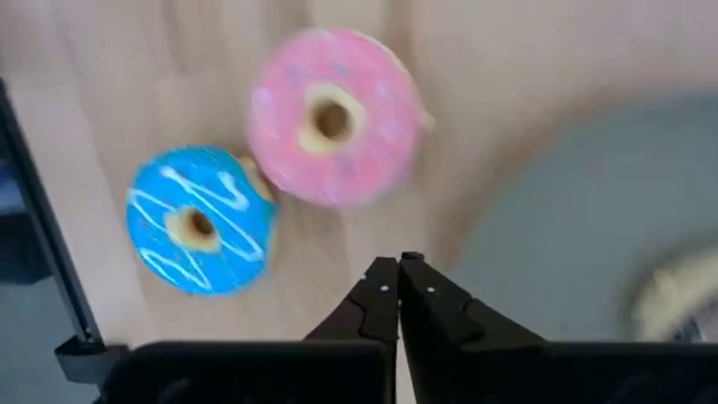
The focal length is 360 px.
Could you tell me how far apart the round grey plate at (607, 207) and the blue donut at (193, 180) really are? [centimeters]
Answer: A straight line from the round grey plate at (607, 207) to the blue donut at (193, 180) would be 21.4 centimeters long.
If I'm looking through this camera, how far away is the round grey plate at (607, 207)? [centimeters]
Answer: The round grey plate at (607, 207) has a depth from the camera of 18.5 centimeters.
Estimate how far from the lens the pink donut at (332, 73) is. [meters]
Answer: The pink donut at (332, 73) lies at roughly 0.163 meters from the camera.
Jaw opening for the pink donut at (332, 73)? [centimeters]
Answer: The width across the pink donut at (332, 73) works out to 8.0 centimeters.
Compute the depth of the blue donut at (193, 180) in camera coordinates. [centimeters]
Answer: The camera is separated from the blue donut at (193, 180) by 18.6 centimeters.
